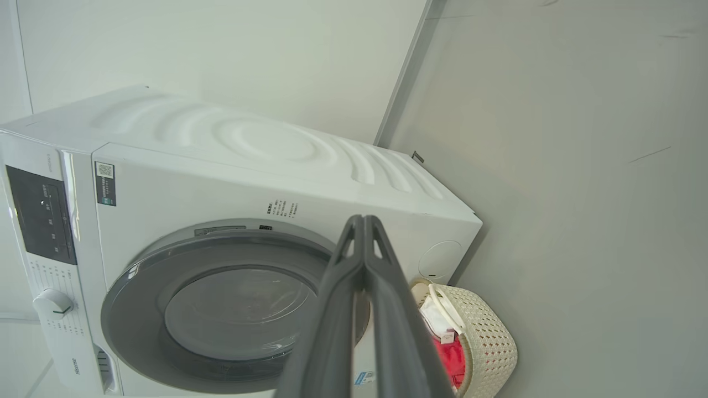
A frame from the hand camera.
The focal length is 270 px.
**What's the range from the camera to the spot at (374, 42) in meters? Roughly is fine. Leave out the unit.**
0.85

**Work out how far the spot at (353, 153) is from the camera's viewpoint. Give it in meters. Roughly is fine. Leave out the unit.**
0.67

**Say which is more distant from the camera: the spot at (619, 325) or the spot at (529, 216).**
spot at (529, 216)

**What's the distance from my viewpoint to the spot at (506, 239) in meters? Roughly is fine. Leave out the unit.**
0.53

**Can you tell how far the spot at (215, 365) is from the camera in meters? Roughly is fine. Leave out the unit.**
0.60

